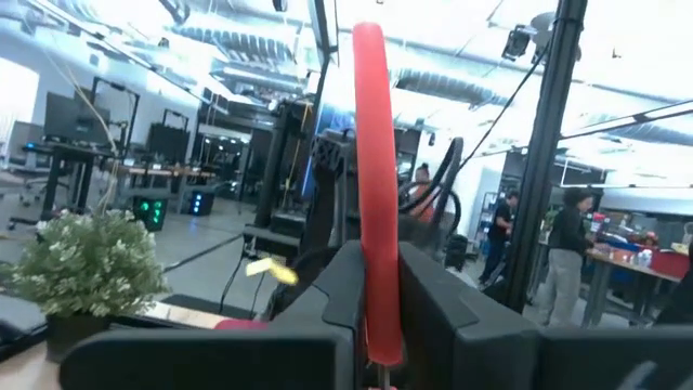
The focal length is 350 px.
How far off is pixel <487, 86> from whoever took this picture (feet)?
roughly 14.0 feet

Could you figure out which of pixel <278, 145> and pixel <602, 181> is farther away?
pixel <602, 181>

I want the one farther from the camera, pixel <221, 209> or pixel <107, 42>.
pixel <221, 209>

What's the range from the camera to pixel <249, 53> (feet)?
roughly 14.4 feet

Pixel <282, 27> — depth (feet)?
roughly 13.8 feet

